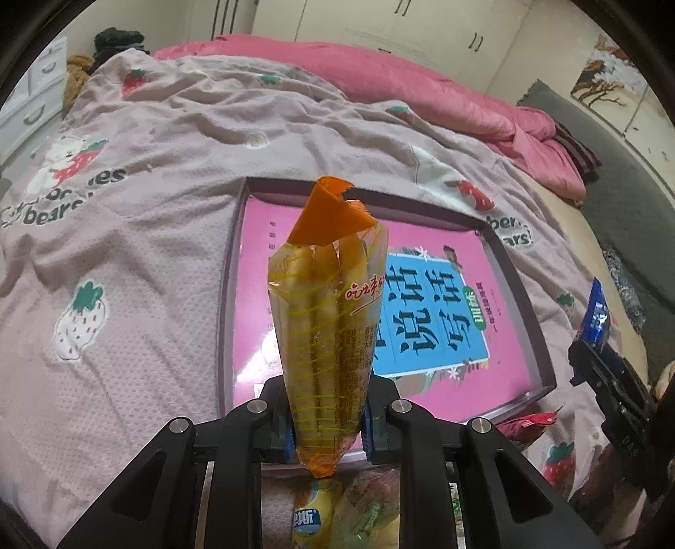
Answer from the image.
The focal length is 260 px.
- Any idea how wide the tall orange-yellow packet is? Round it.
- roughly 3 cm
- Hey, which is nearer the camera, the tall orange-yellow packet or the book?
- the tall orange-yellow packet
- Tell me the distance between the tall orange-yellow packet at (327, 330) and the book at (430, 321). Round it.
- roughly 18 cm
